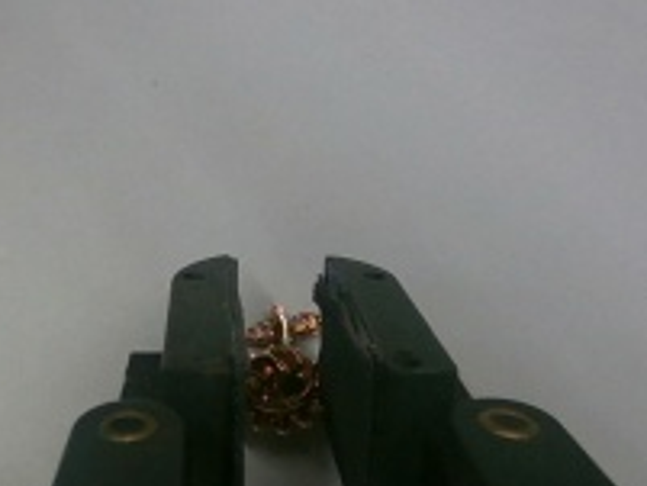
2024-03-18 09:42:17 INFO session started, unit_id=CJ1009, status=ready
Question: farther from camera: point <526, 101> than the tiny copper-coloured trinket at pixel <281, 381>?
Answer: yes

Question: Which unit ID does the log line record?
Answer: The log line records the unit ID CJ1009.

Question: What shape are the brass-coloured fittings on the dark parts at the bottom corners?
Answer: Round, like rings

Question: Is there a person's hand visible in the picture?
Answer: No, there isn't.

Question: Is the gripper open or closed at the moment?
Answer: The gripper is partly open, with a gap between its two jaws.

